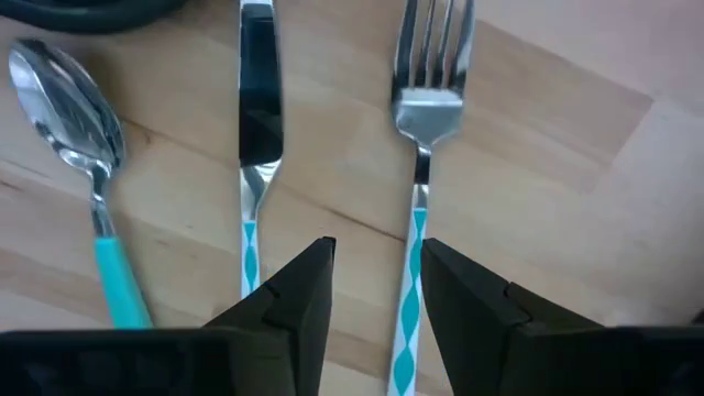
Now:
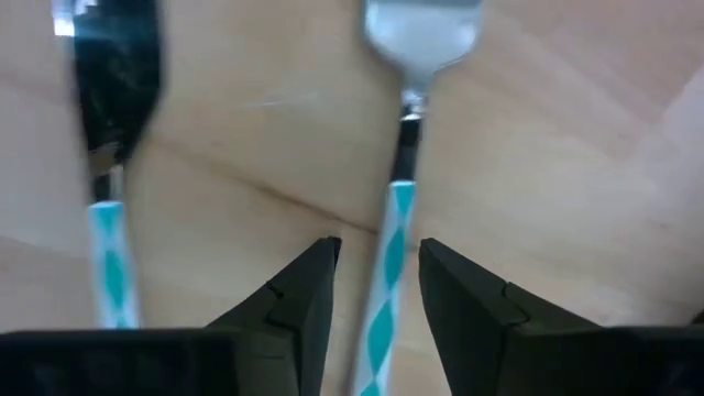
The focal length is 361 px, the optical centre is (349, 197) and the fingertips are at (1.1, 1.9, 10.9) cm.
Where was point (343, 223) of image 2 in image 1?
[385, 235]
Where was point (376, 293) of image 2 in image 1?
[405, 283]
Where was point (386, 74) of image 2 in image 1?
[406, 144]
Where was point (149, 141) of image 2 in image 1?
[274, 185]
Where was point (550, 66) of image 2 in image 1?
[521, 133]
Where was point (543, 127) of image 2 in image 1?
[523, 171]
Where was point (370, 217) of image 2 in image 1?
[401, 231]
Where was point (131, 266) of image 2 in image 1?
[258, 259]
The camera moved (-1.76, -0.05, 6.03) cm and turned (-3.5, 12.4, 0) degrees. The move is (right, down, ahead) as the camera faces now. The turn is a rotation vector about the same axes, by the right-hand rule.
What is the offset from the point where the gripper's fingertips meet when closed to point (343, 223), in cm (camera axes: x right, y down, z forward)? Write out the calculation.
Match in image 1: (385, 235)
Lens distortion: small
With the camera's turn undone = (385, 235) rotated by (3.5, -12.4, 0) degrees = (307, 213)
Shift in x = 307 − 343 = -36 px
Pixels from centre = 307 − 349 = -42 px
Depth = (focal length × move right − pixels from centre × move ahead) ÷ shift = (361 × (-1.76) − (-42) × 6.03) ÷ (-36) = (-635.36 − (-253.26)) ÷ (-36) = -382.1 ÷ (-36) = 10.6 cm
Right of the camera = (x − centre x) × depth ÷ focal length = (343 − 349) × 10.6 ÷ 361 = -0.2 cm
Down from the camera = (y − centre y) × depth ÷ focal length = (223 − 197) × 10.6 ÷ 361 = 0.8 cm
From the fingertips = (right, down, depth) − fingertips = (-0.2, 0.8, 10.6) − (1.1, 1.9, 10.9) = (-1.3, -1.1, -0.3) cm
Would closing now pinch that exact spot? maybe
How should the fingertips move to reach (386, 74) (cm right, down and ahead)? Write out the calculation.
Match in image 1: (406, 144)
Lens distortion: small
With the camera's turn undone = (406, 144) rotated by (3.5, -12.4, 0) degrees = (328, 122)
Shift in x = 328 − 386 = -58 px
Pixels from centre = 328 − 349 = -21 px
Depth = (focal length × move right − pixels from centre × move ahead) ÷ shift = (361 × (-1.76) − (-21) × 6.03) ÷ (-58) = (-635.36 − (-126.63)) ÷ (-58) = -508.73 ÷ (-58) = 8.8 cm
Right of the camera = (x − centre x) × depth ÷ focal length = (386 − 349) × 8.8 ÷ 361 = 0.9 cm
Down from the camera = (y − centre y) × depth ÷ focal length = (74 − 197) × 8.8 ÷ 361 = -3.0 cm
From the fingertips = (right, down, depth) − fingertips = (0.9, -3.0, 8.8) − (1.1, 1.9, 10.9) = (-0.2, -4.9, -2.1) cm
Would closing now pinch that exact spot? no
